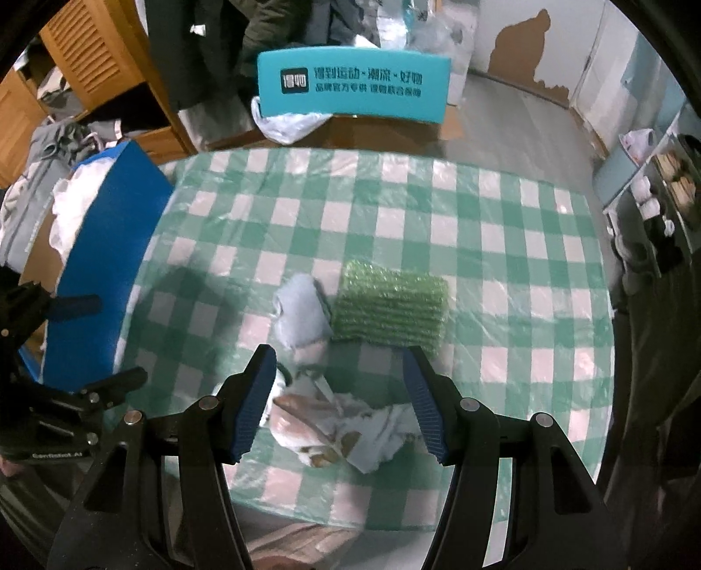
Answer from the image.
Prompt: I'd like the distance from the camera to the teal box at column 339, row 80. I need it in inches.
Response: 14.5 inches

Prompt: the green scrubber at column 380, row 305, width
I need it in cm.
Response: 6.9 centimeters

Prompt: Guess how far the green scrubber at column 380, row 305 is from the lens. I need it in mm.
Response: 243 millimeters

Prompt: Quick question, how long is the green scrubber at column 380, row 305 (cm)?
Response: 10.4 centimeters

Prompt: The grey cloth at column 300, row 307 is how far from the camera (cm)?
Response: 21.4 centimeters

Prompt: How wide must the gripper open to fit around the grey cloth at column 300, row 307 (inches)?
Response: 1.6 inches

